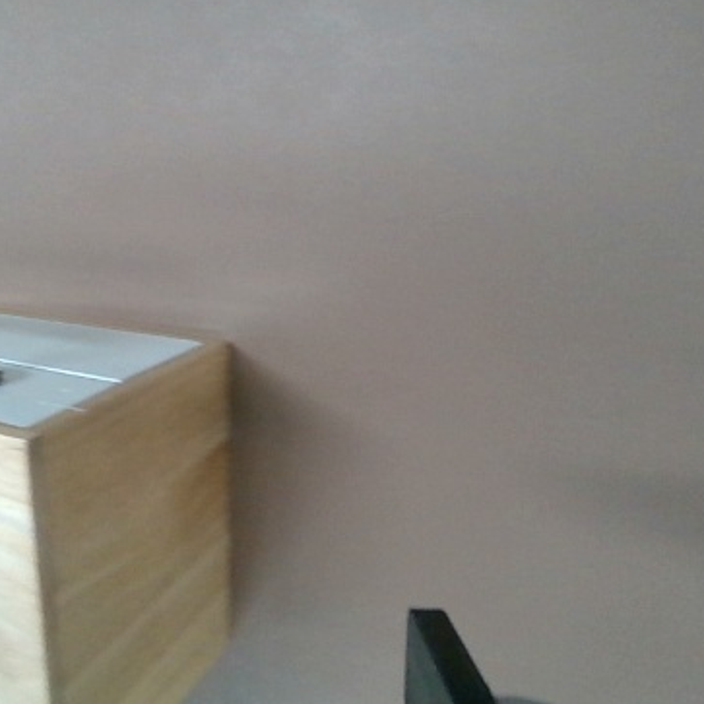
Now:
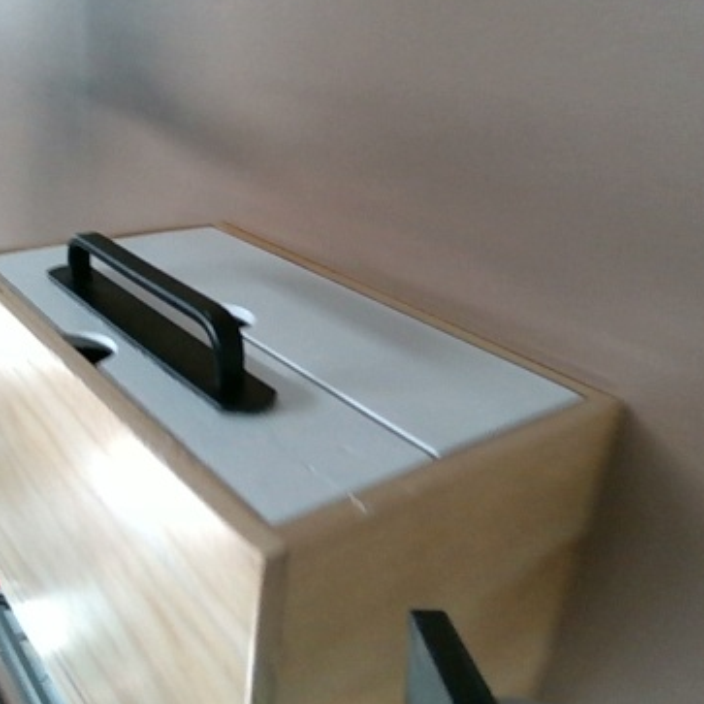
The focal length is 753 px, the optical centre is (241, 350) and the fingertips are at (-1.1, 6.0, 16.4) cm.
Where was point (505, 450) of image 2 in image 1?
[161, 373]
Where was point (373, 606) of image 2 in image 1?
[101, 484]
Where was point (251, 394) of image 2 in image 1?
out of view
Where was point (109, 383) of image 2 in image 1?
out of view
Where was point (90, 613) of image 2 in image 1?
out of view
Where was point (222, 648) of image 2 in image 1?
[5, 531]
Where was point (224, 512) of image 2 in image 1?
out of view
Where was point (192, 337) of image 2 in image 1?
out of view
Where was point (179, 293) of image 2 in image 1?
out of view
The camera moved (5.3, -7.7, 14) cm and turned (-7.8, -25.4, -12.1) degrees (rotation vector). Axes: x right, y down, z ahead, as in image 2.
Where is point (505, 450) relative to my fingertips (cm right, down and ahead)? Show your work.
Same point in image 1: (161, 373)
Lens distortion: small
With the camera's turn undone = (161, 373) rotated by (7.8, 25.4, 12.1) degrees = (512, 287)
Parallax in y = 287 - 450 = -163 px
Pixels from centre = 287 - 350 = -63 px
Depth = (focal length * move down - pixels from centre * move ahead) / parallax = (753 * (-7.7) - (-63) * 14) / (-163) = (-5798.1 - (-882)) / (-163) = -4916.1 / (-163) = 30.2 cm
Right of the camera = (x - centre x) * depth / focal length = (505 - 241) * 30.2 / 753 = 10.6 cm
Down from the camera = (y - centre y) * depth / focal length = (450 - 350) * 30.2 / 753 = 4.0 cm
From the fingertips = (right, down, depth) - fingertips = (10.6, 4.0, 30.2) - (-1.1, 6.0, 16.4) = (11.7, -2.0, 13.8) cm
Between the fingers? no
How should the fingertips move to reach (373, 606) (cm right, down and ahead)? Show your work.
Same point in image 1: (101, 484)
Lens distortion: small
With the camera's turn undone = (101, 484) rotated by (7.8, 25.4, 12.1) degrees = (424, 384)
Parallax in y = 384 - 606 = -222 px
Pixels from centre = 384 - 350 = 34 px
Depth = (focal length * move down - pixels from centre * move ahead) / parallax = (753 * (-7.7) - 34 * 14) / (-222) = (-5798.1 - 476) / (-222) = -6274.1 / (-222) = 28.3 cm
Right of the camera = (x - centre x) * depth / focal length = (373 - 241) * 28.3 / 753 = 5.0 cm
Down from the camera = (y - centre y) * depth / focal length = (606 - 350) * 28.3 / 753 = 9.6 cm
From the fingertips = (right, down, depth) - fingertips = (5.0, 9.6, 28.3) - (-1.1, 6.0, 16.4) = (6.1, 3.6, 11.9) cm
Between the fingers? no
